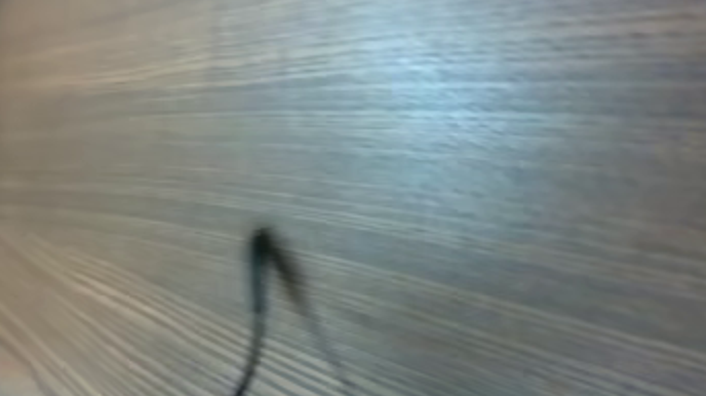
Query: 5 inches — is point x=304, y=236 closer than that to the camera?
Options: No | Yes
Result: No
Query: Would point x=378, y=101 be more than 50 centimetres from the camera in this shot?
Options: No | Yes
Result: No
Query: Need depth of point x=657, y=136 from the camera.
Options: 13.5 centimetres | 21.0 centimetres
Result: 21.0 centimetres
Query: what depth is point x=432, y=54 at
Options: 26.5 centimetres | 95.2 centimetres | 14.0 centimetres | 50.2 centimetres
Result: 26.5 centimetres
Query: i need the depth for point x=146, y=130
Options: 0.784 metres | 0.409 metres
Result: 0.409 metres
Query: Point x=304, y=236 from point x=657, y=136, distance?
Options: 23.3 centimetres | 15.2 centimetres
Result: 15.2 centimetres
